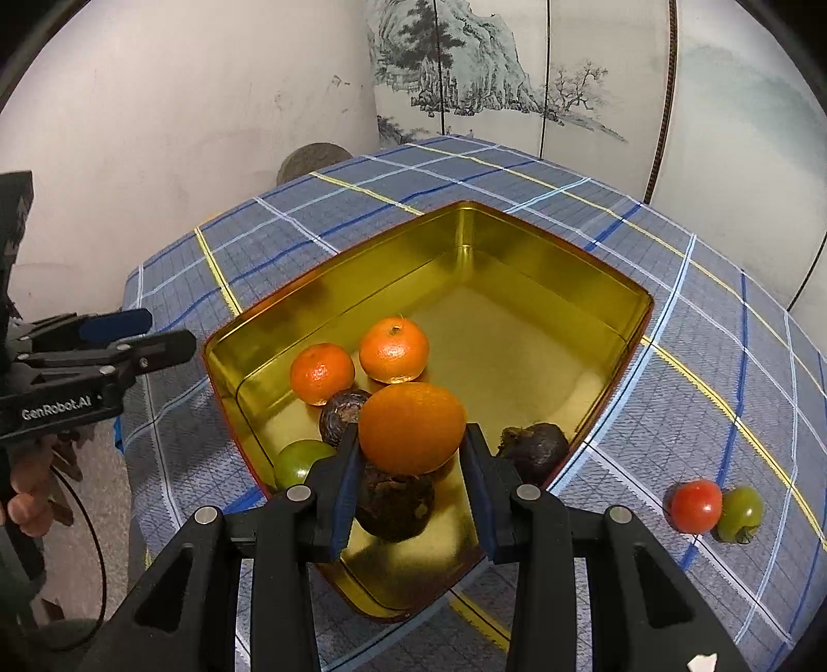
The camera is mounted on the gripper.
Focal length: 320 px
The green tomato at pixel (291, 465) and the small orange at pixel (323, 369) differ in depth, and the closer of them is the green tomato.
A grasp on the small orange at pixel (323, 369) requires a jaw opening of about 3.8 centimetres.
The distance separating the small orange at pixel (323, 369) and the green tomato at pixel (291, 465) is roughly 5.6 centimetres.
